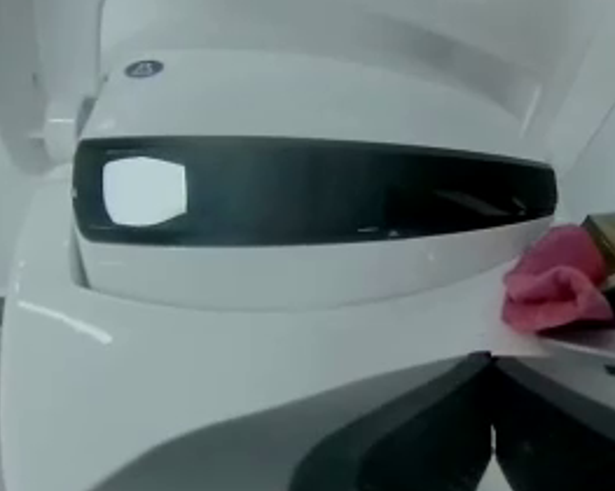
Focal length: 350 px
What's the depth of the point at (415, 326) in this frame? Answer in m.
about 0.203 m
Which sits in front relative to the camera, the point at (553, 118) or the point at (363, 190)?
the point at (363, 190)
Find the distance between the point at (503, 29) and the camera. Answer in m.
about 0.197 m
From this vantage point, how far off is the point at (534, 1)? Answer in m.
about 0.184 m
depth of the point at (183, 40)
Answer in m.
about 0.197 m
Is the point at (546, 73) less than 0.18 m away from where the picture was taken?
nope
